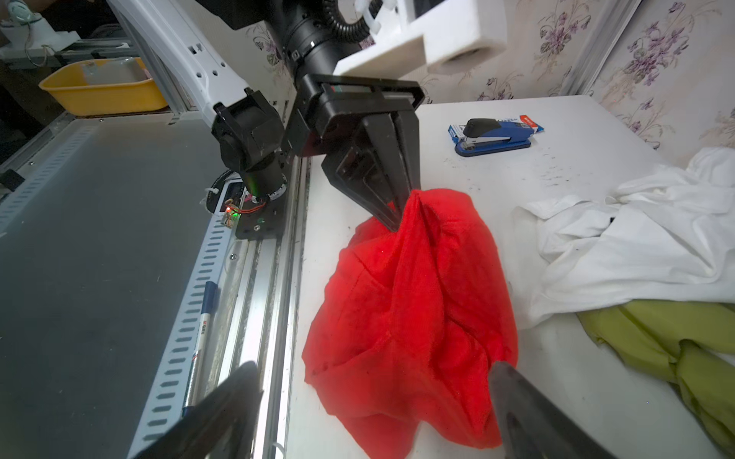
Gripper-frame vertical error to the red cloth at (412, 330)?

2.8 cm down

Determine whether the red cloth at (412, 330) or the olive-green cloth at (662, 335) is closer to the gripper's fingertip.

red cloth

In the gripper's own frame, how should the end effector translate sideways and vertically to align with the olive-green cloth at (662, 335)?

27.6 cm to the right, 10.7 cm down

